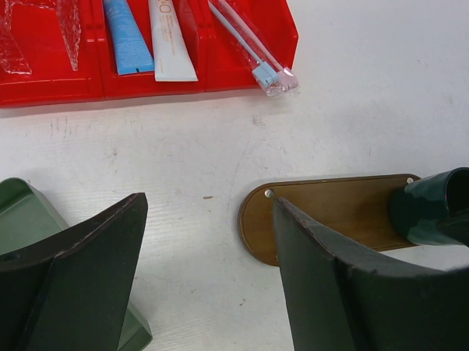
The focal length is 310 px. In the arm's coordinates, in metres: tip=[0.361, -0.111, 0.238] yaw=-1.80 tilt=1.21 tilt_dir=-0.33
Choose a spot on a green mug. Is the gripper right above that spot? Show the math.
Green mug: at (428, 210)
Where the gripper would land: (163, 239)
Gap right in the image: about 0.297 m
Gap up in the image: about 0.036 m
Image right, in the arm's axes = (cos(yaw), sin(yaw)) = (cos(-1.80), sin(-1.80)) = (-0.227, -0.974)
Image up, in the arm's axes = (-sin(yaw), cos(yaw)) = (0.974, -0.227)
Move = gap right * image right + gap up * image up = 0.297 * (-0.227, -0.974) + 0.036 * (0.974, -0.227) = (-0.032, -0.297) m
Goal = tip + move = (0.361, -0.111) + (-0.032, -0.297) = (0.329, -0.408) m
Length of the move = sqrt((-0.032)^2 + (-0.297)^2) = 0.299 m
Lined up (within 0.02 m)? 0.299 >= 0.02, so no
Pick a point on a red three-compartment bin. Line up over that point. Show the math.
Red three-compartment bin: at (42, 50)
Where the gripper would land: (163, 239)
Gap right in the image: about -0.165 m
Gap up in the image: about 0.217 m
Image right, in the arm's axes = (cos(yaw), sin(yaw)) = (cos(-1.80), sin(-1.80)) = (-0.227, -0.974)
Image up, in the arm's axes = (-sin(yaw), cos(yaw)) = (0.974, -0.227)
Move = gap right * image right + gap up * image up = -0.165 * (-0.227, -0.974) + 0.217 * (0.974, -0.227) = (0.249, 0.111) m
Goal = tip + move = (0.361, -0.111) + (0.249, 0.111) = (0.610, 0.000) m
Length of the move = sqrt(0.249^2 + 0.111^2) = 0.273 m
Lined up already (within 0.02 m)? 0.273 >= 0.02, so no
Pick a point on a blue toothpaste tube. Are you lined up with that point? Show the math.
Blue toothpaste tube: at (134, 58)
Where the gripper would land: (163, 239)
Gap right in the image: about -0.053 m
Gap up in the image: about 0.198 m
Image right, in the arm's axes = (cos(yaw), sin(yaw)) = (cos(-1.80), sin(-1.80)) = (-0.227, -0.974)
Image up, in the arm's axes = (-sin(yaw), cos(yaw)) = (0.974, -0.227)
Move = gap right * image right + gap up * image up = -0.053 * (-0.227, -0.974) + 0.198 * (0.974, -0.227) = (0.205, 0.007) m
Goal = tip + move = (0.361, -0.111) + (0.205, 0.007) = (0.566, -0.104) m
Length of the move = sqrt(0.205^2 + 0.007^2) = 0.205 m
Lined up (within 0.02 m)? 0.205 >= 0.02, so no
